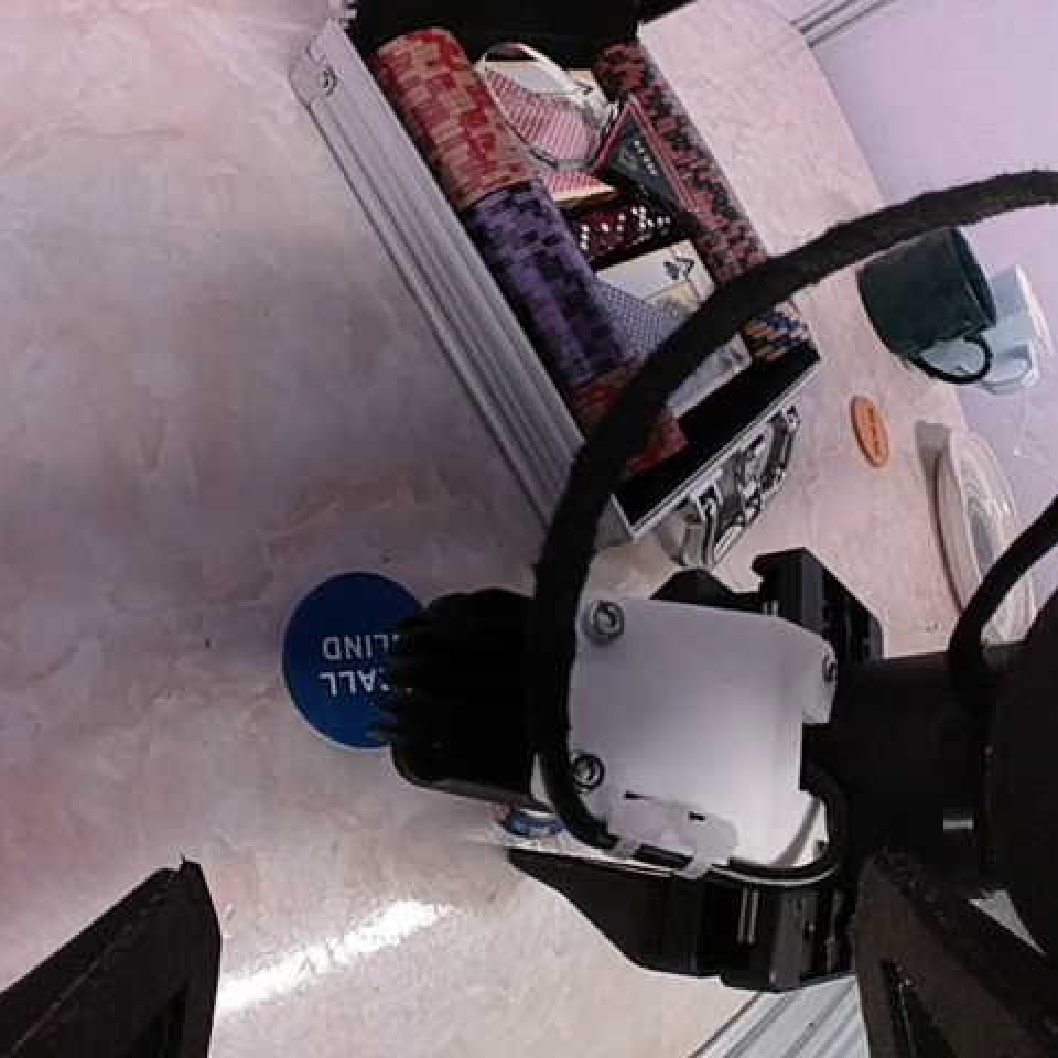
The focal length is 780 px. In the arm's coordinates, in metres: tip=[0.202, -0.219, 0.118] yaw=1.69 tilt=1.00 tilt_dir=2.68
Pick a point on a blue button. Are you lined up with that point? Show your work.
Blue button: at (347, 618)
Going straight down, the gripper lands at: (238, 847)
Error right in the image ≈ 0.028 m
Error up in the image ≈ 0.062 m
Image right, in the arm's axes = (cos(yaw), sin(yaw)) = (cos(1.69), sin(1.69)) = (-0.119, 0.993)
Image up, in the arm's axes = (-sin(yaw), cos(yaw)) = (-0.993, -0.119)
Move = error right · image right + error up · image up = 0.028 · (-0.119, 0.993) + 0.062 · (-0.993, -0.119) = (-0.065, 0.020) m
Target = tip + move = (0.202, -0.219) + (-0.065, 0.020) = (0.137, -0.199) m
Length of the move = √((-0.065)² + 0.020²) = 0.068 m
Lined up (within 0.02 m)? 0.068 ≥ 0.02, so no
